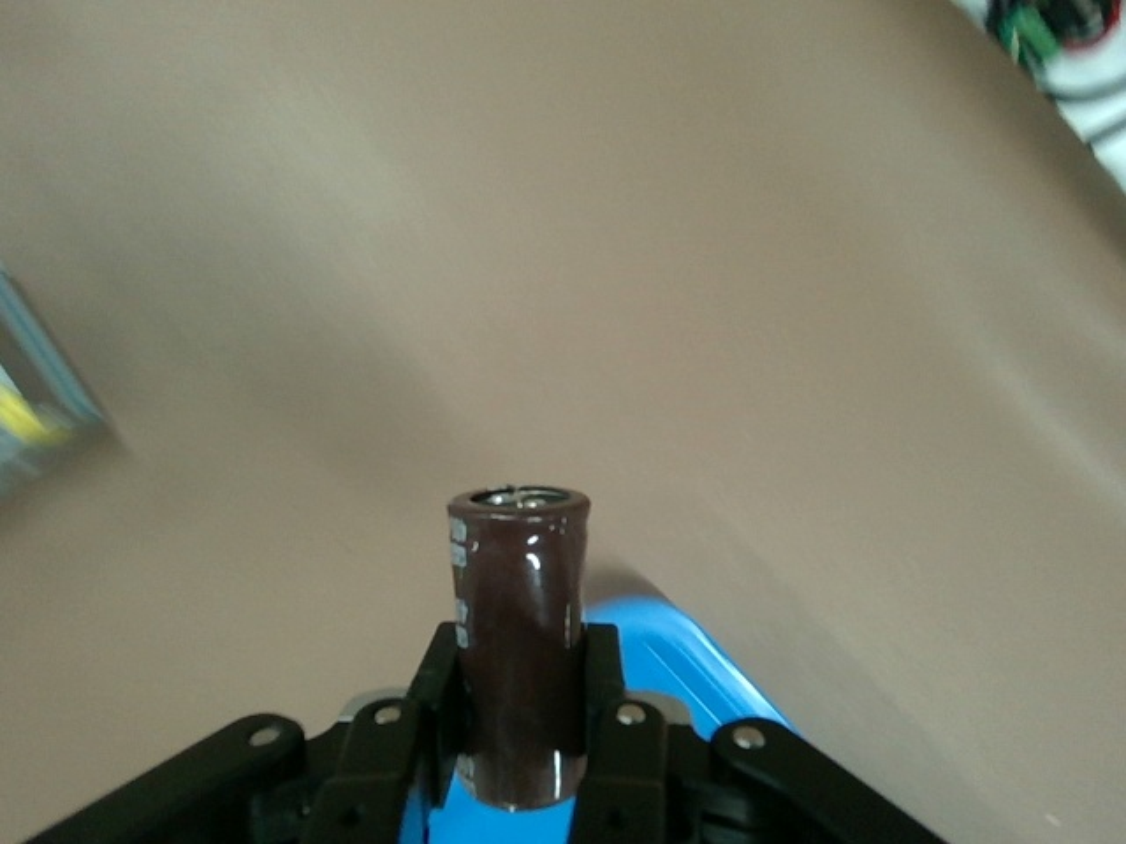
Planning a pinch grasp on the dark brown capacitor near (519, 642): how wide is it?
a: 2.6 cm
b: 5.5 cm
c: 1.2 cm
Answer: a
Depth of the dark brown capacitor near (519, 642) from the viewer?
a: 13.4 cm
b: 33.5 cm
c: 21.2 cm
Answer: a
How big is the dark brown capacitor near (519, 642) along its longest side?
a: 6.6 cm
b: 21.5 cm
c: 11.9 cm
Answer: a
